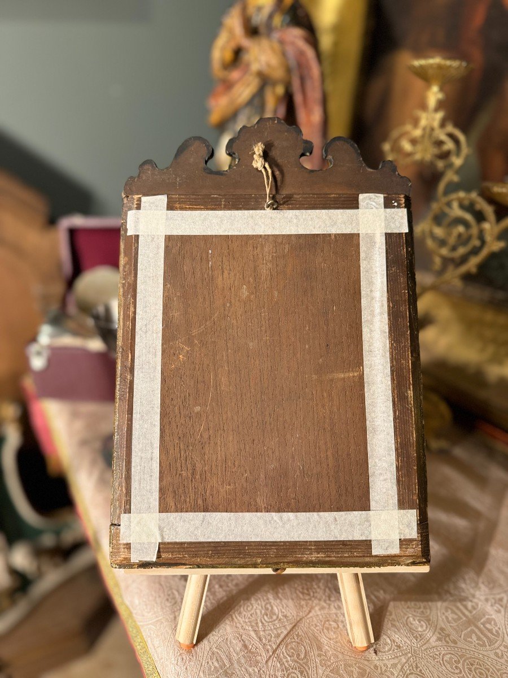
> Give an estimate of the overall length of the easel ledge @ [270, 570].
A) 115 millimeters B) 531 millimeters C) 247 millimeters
C
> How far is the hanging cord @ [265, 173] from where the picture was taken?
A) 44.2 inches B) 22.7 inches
B
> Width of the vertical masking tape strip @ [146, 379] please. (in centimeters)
1.9 centimeters
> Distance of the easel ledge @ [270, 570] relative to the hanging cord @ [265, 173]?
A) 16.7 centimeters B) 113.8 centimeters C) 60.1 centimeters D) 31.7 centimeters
D
